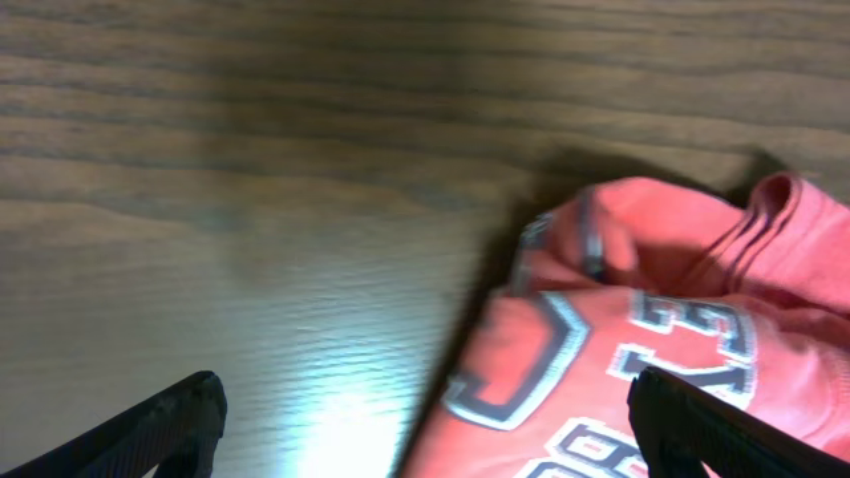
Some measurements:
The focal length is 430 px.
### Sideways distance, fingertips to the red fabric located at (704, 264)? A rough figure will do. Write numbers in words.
Right one hundred twenty millimetres

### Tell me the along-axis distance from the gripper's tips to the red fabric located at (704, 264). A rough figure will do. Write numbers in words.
Ninety-one millimetres

